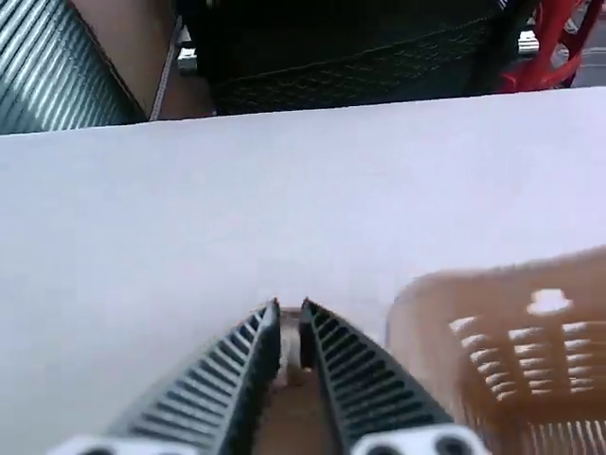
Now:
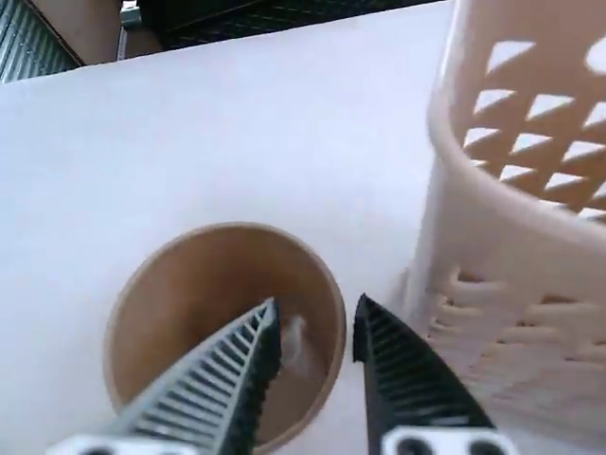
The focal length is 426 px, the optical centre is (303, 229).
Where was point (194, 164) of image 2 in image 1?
[248, 225]
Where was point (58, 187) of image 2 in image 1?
[126, 233]
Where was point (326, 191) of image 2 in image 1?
[364, 264]
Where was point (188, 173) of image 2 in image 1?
[243, 233]
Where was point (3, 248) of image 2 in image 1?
[73, 284]
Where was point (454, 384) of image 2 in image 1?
on the gripper
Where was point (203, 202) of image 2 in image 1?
[254, 261]
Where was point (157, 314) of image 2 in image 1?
hidden
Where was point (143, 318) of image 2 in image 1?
hidden
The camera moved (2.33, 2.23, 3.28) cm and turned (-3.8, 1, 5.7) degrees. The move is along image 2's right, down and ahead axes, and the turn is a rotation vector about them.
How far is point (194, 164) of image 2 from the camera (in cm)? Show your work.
In image 1: (248, 225)
Lens distortion: small
Without the rotation = (248, 225) rotated by (3.8, -1, -5.7) degrees = (239, 203)
Shift in x = 239 - 194 = 45 px
Pixels from centre = 239 - 303 = -64 px
Depth = (focal length * move right - pixels from centre * move ahead) / shift = (426 * 2.33 - (-64) * 3.28) / 45 = (992.58 - (-209.92)) / 45 = 1202.5 / 45 = 26.7 cm
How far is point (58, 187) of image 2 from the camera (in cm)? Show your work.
In image 1: (126, 233)
Lens distortion: small
Without the rotation = (126, 233) rotated by (3.8, -1, -5.7) degrees = (117, 223)
Shift in x = 117 - 58 = 59 px
Pixels from centre = 117 - 303 = -186 px
Depth = (focal length * move right - pixels from centre * move ahead) / shift = (426 * 2.33 - (-186) * 3.28) / 59 = (992.58 - (-610.08)) / 59 = 1602.66 / 59 = 27.2 cm
